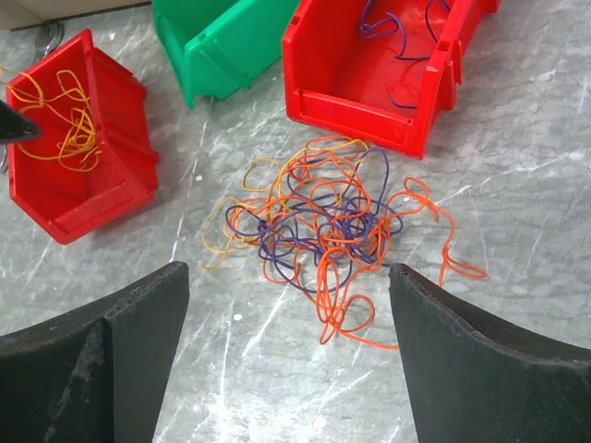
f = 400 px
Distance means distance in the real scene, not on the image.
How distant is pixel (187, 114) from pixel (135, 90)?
approximately 7 cm
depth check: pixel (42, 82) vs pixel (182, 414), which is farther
pixel (42, 82)
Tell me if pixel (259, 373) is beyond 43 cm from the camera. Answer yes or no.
no
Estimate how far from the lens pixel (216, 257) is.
approximately 37 cm
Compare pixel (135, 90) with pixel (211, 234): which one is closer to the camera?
pixel (211, 234)
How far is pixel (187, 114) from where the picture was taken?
approximately 42 cm
